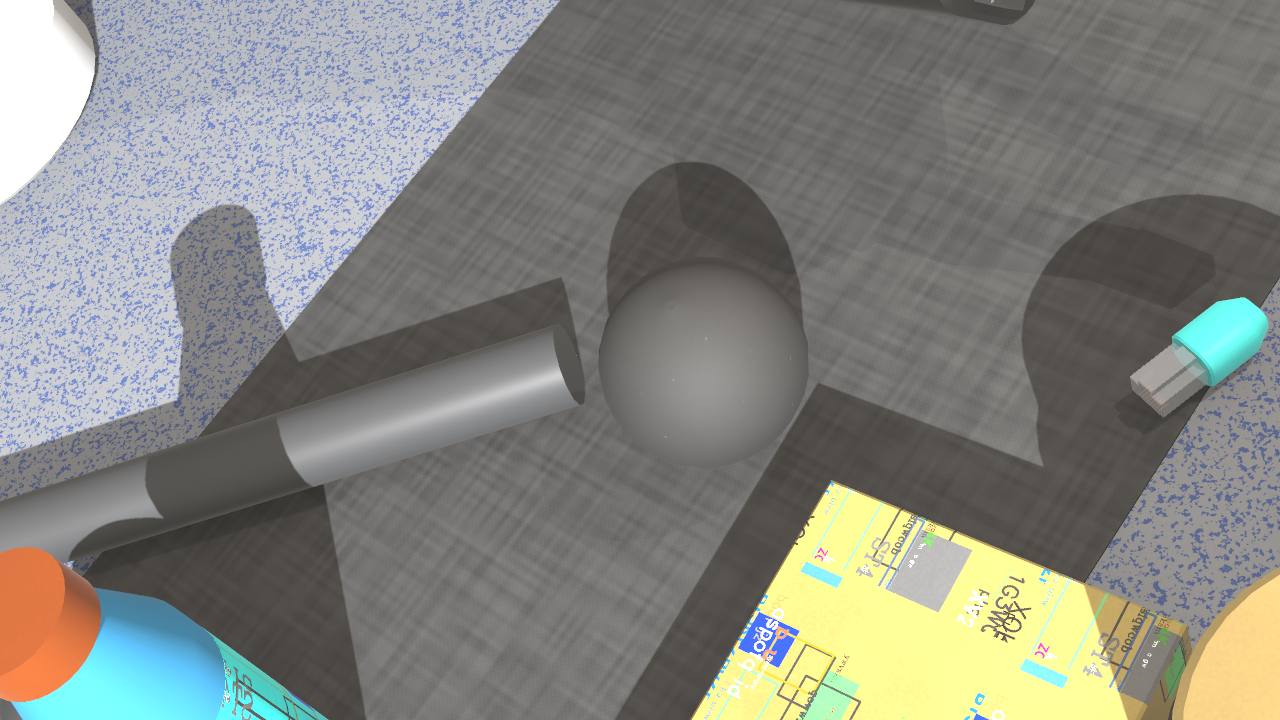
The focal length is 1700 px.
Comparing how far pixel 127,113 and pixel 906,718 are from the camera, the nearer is pixel 906,718.
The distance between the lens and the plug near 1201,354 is 42.8 centimeters.
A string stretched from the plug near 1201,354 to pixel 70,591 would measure 27.5 centimeters.
